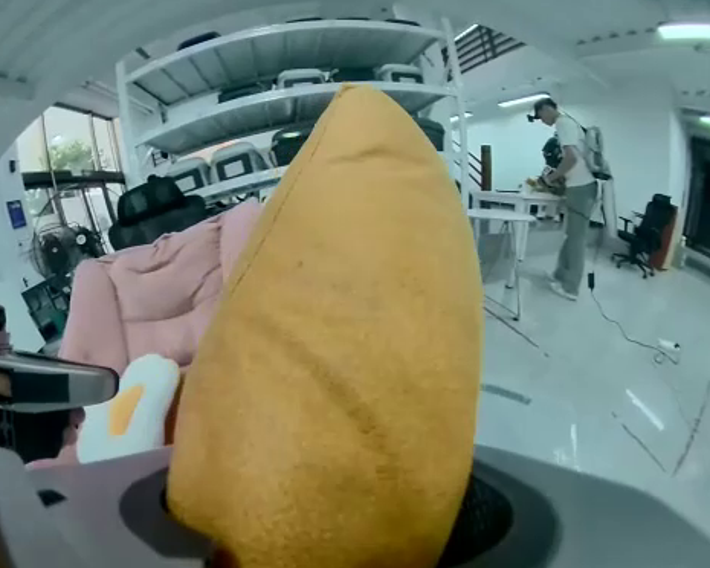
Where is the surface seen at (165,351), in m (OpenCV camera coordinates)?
(-0.514, 0.168, 0.488)

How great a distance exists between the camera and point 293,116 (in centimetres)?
147.4

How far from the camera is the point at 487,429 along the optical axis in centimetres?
55.4

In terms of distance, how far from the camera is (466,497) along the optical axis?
5.9 cm

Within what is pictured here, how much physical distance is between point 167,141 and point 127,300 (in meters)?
1.246

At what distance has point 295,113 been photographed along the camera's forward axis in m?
1.425

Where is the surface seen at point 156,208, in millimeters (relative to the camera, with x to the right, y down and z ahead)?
(-989, -429, 933)

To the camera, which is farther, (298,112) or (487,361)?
(298,112)

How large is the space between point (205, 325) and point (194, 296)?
0.087m

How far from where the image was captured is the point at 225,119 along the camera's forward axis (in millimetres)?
1165

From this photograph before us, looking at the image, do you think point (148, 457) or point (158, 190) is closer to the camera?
point (148, 457)

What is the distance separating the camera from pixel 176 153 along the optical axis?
1386 mm

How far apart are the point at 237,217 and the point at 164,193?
2.586 ft

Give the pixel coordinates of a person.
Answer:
(577,193)

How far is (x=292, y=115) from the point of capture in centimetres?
144.5

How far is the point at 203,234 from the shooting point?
55.8cm

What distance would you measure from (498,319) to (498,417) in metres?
1.031

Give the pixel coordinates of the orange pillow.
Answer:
(333, 362)
